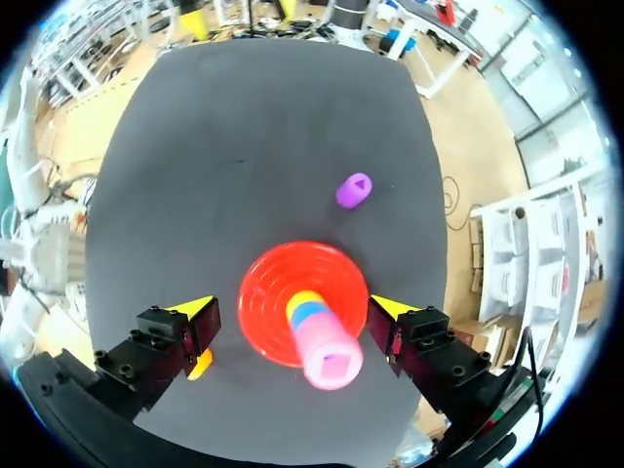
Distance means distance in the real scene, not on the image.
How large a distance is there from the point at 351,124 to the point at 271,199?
0.605 ft

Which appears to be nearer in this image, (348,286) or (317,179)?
(348,286)

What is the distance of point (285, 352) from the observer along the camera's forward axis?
233 mm

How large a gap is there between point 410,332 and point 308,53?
496mm

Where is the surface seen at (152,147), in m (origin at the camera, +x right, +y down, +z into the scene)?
(-0.263, -0.143, 0.278)

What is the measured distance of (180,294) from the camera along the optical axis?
0.827ft

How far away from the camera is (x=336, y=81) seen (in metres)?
0.318

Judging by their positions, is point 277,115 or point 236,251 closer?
point 236,251

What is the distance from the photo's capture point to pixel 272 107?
0.986 feet

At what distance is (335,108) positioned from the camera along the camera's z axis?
308 millimetres

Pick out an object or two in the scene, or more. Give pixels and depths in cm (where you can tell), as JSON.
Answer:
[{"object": "pink cylinder", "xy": [330, 357], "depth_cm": 10.5}, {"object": "orange cylinder", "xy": [201, 365]}]

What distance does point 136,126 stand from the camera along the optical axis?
0.920 feet

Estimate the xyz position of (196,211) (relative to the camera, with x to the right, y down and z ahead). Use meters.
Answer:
(-0.149, -0.024, 0.270)

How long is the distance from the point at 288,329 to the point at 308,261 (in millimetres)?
89

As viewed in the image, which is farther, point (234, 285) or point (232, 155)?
point (232, 155)

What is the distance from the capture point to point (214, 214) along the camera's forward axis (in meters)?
0.271

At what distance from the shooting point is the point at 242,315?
0.786 feet

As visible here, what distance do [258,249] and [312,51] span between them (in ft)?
1.407
